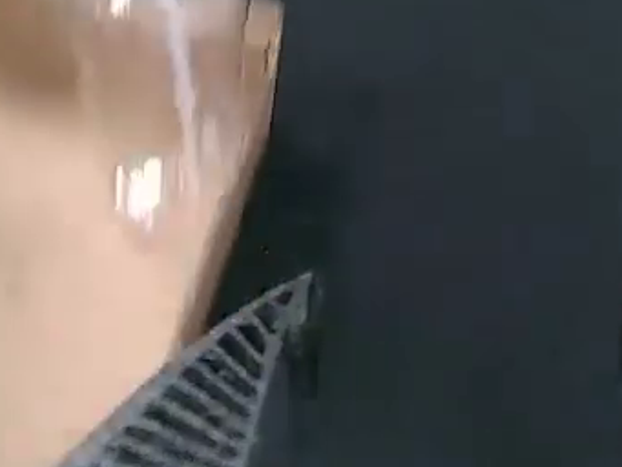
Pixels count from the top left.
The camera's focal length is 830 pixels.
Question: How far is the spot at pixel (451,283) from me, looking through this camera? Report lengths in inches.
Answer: 9.6

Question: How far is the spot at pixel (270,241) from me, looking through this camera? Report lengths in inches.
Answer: 9.7

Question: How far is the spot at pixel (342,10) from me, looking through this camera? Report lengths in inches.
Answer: 11.5

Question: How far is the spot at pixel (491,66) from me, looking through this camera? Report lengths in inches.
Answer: 11.1

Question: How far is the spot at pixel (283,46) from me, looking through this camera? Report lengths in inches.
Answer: 11.0

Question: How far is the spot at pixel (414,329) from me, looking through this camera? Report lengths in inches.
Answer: 9.4

